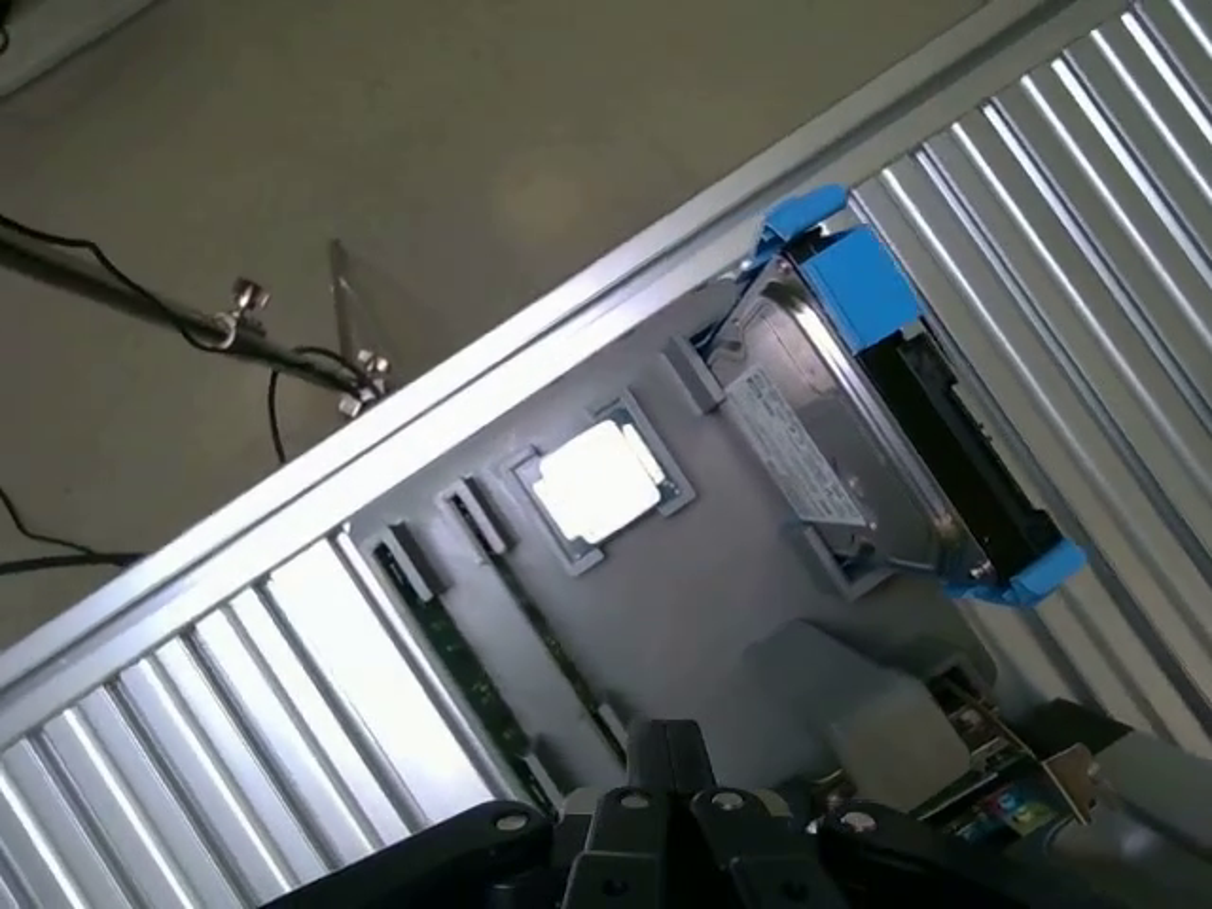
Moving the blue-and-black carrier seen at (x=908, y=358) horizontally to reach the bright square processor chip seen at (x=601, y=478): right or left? left
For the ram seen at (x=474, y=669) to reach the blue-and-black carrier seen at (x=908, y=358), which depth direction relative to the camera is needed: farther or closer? closer
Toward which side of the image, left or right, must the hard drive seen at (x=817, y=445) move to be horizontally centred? left
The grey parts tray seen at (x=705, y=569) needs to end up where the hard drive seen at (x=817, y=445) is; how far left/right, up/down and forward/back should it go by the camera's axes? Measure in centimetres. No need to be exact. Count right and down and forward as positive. (2, -5, -9)
